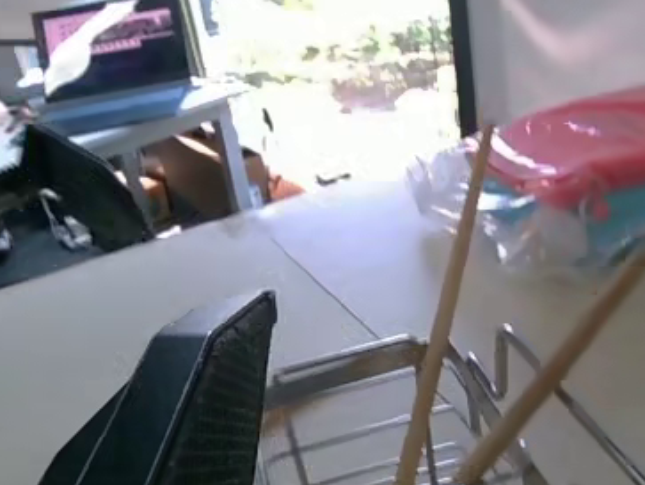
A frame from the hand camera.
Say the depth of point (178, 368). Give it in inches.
About 2.9 in
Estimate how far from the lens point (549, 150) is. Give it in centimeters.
About 61.9 cm
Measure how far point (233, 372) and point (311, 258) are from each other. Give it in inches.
About 24.5 in
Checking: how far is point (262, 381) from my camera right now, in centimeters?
About 9.4 cm
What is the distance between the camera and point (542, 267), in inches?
About 21.4 in
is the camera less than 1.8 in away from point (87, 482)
No
